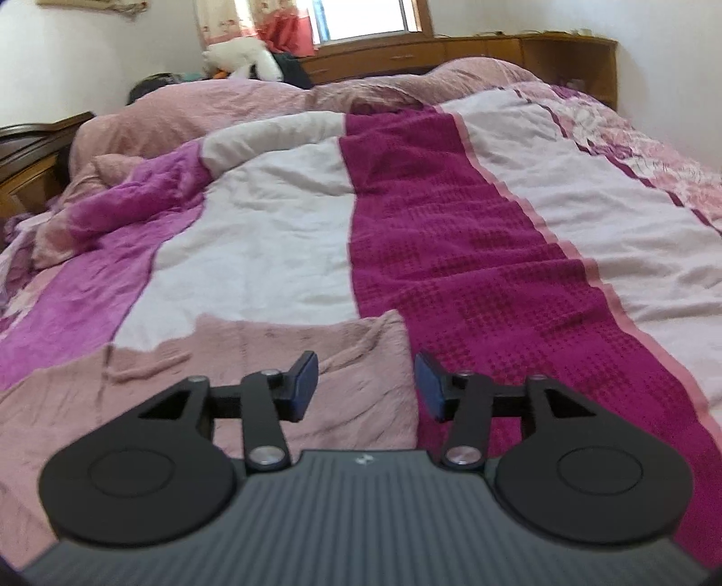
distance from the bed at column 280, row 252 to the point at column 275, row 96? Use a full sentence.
The estimated distance from the point at column 275, row 96 to the bed at column 280, row 252 is 93.3 cm.
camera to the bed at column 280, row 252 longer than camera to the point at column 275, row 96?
No.
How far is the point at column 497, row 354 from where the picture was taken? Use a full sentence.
Seen from the camera, the point at column 497, row 354 lies at a depth of 19.5 cm.
